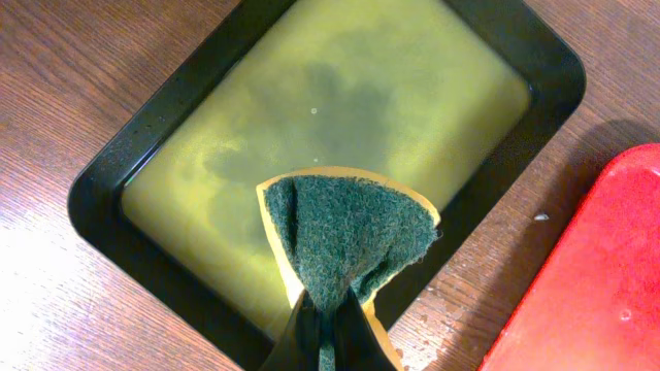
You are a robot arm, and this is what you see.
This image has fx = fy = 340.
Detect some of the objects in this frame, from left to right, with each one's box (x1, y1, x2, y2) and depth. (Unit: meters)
1. black baking tray: [68, 0, 586, 370]; 0.217 m
2. red plastic tray: [481, 144, 660, 371]; 0.249 m

